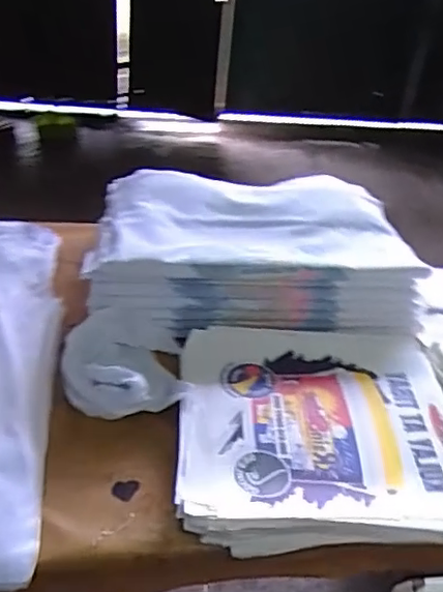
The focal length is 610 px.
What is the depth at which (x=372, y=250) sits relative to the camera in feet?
3.471

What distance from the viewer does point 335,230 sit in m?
1.129

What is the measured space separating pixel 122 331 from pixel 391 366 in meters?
0.442

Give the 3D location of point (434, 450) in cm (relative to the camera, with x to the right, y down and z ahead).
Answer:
(29.7, 21.6, 85.4)

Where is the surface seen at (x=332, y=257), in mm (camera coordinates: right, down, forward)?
(192, -67, 1045)

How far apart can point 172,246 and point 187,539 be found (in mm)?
460

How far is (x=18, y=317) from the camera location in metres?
1.044

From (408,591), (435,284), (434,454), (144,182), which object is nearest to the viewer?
(408,591)

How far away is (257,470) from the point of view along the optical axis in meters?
0.808

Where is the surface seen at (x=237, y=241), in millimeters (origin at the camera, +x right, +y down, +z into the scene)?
(29, -97, 1082)

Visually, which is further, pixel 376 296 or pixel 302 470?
pixel 376 296

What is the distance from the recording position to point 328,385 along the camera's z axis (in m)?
0.942

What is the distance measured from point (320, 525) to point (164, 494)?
20.5cm

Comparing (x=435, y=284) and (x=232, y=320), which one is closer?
(x=232, y=320)

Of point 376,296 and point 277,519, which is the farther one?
point 376,296

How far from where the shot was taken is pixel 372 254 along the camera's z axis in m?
1.049

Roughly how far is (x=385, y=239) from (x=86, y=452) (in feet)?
2.047

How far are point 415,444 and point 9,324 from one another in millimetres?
661

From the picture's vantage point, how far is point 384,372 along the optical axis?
0.964 metres

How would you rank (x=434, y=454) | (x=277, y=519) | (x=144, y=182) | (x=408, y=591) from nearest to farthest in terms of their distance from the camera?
(x=408, y=591)
(x=277, y=519)
(x=434, y=454)
(x=144, y=182)

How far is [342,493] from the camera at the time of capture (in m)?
0.782

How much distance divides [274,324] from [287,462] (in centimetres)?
28.8

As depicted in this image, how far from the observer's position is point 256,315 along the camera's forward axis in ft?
3.448
